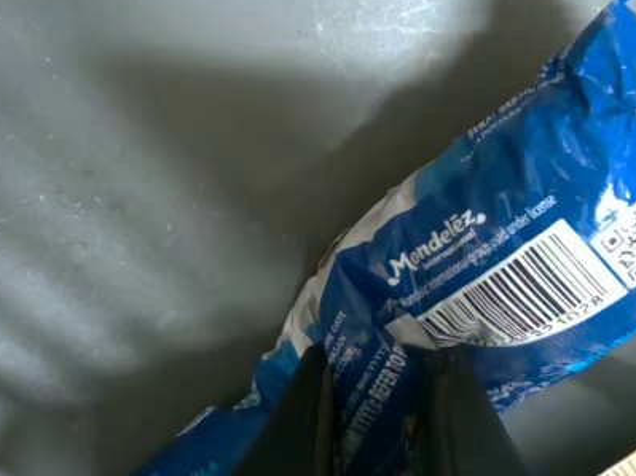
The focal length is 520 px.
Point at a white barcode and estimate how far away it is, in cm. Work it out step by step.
Position in the image: (547, 290)
Edge pixels: (467, 343), (595, 255)
Apparent size = sqrt((595 - 467)^2 + (343 - 255)^2) = 155 px
Real size: about 2.4 cm
Distance = focal length * real size / apparent size = 520 * 2.4 / 155 = 8.1 cm
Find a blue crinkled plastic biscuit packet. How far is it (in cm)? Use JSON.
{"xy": [565, 226], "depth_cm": 7.4}
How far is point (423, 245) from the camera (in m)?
0.081
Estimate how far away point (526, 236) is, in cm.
7.6
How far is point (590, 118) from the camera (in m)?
0.073
